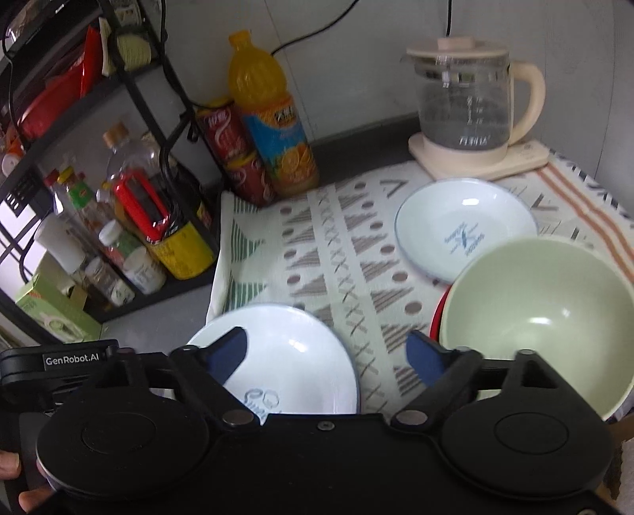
The estimated depth of the spot at column 510, row 290 from the camera is 20.5 cm.
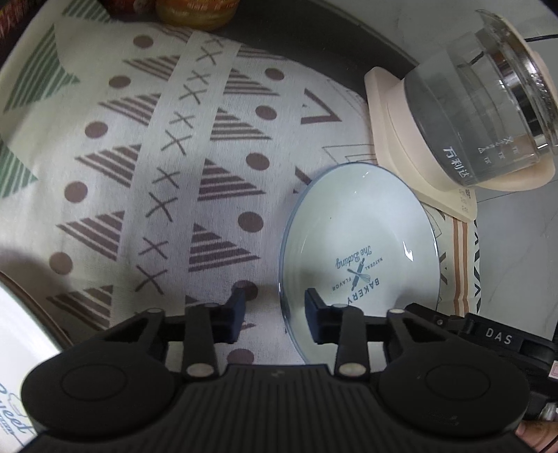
The estimated depth of the spot at column 374, row 336 from the camera is 9.5 cm.
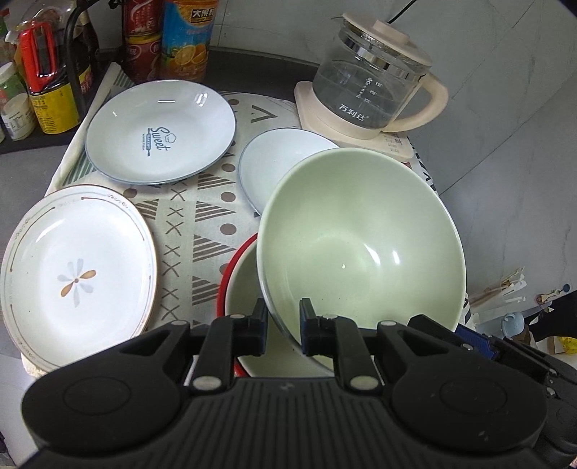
The estimated depth of the spot at column 291, row 206 from the camera is 17.6 cm.
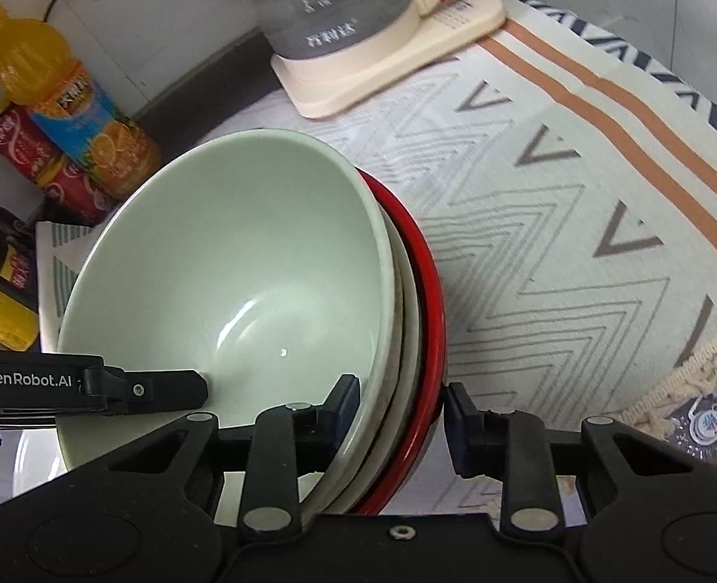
The estimated depth of the spot at column 191, row 405 from the camera is 17.8 cm.
